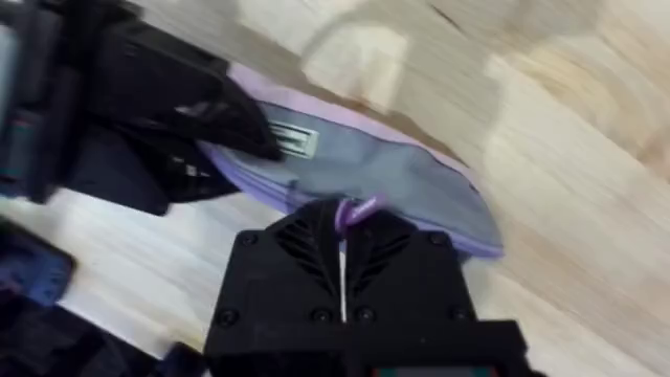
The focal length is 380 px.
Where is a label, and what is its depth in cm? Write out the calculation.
Pixel: (296, 137)
Opposite edges: (287, 154), (295, 125)
Size in pixels = √((295 - 287)² + (154 - 125)²) = 30 px
Actual size ≈ 2.0 cm
Depth = focal length × actual size / size in pixels = 380 × 2.0 / 30 = 25.3 cm
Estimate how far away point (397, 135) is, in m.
0.270
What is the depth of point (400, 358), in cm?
9.2
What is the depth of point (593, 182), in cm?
30.3
